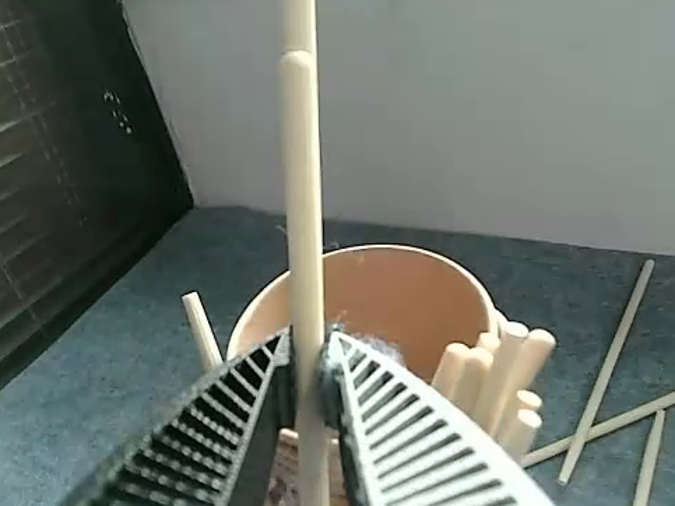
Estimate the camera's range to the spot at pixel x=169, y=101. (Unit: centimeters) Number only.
60.0

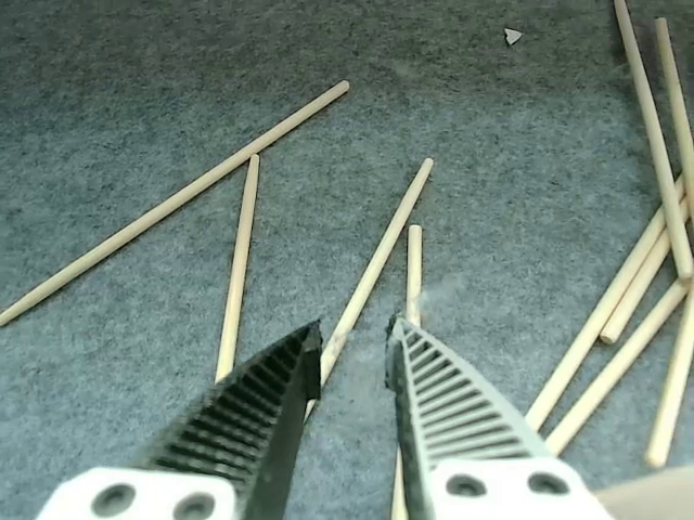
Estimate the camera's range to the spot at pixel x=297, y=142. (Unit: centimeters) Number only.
22.7

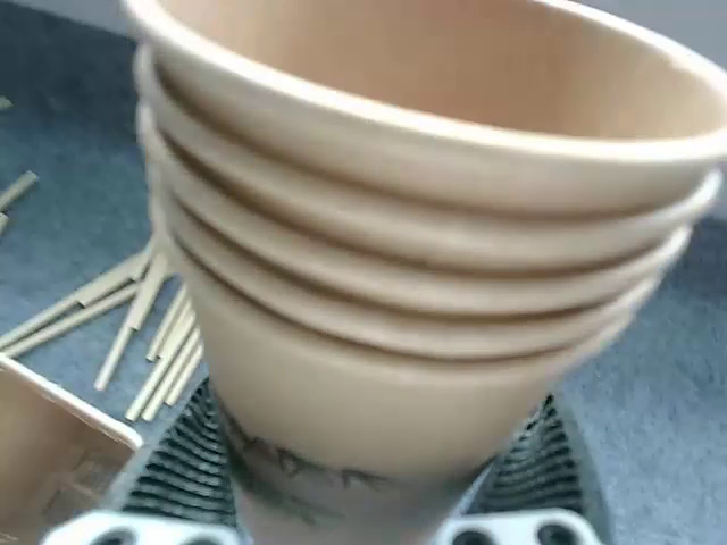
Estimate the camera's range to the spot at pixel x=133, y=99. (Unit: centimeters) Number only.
47.6

